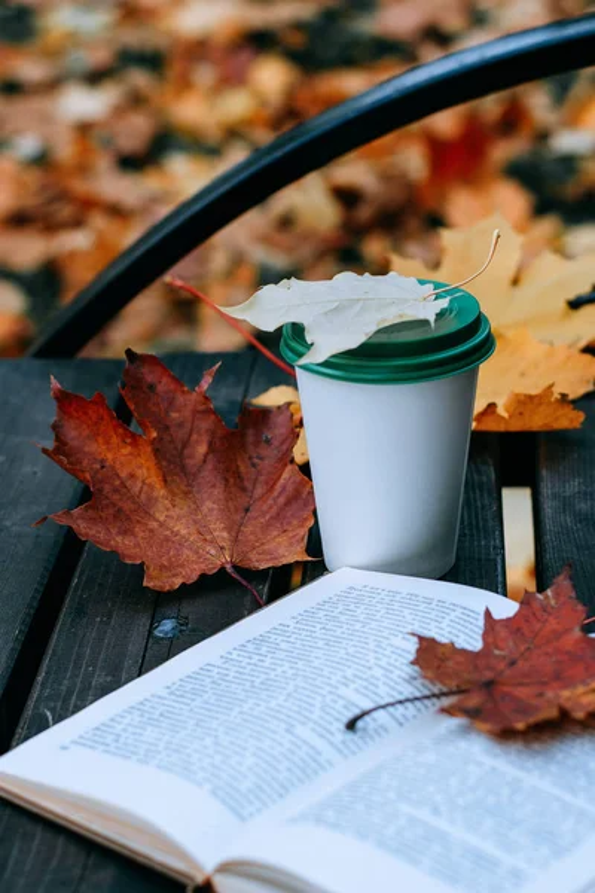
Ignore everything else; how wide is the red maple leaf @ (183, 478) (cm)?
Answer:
11 cm
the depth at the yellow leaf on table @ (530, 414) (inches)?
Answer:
32 in
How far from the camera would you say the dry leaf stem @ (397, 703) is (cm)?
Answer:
63 cm
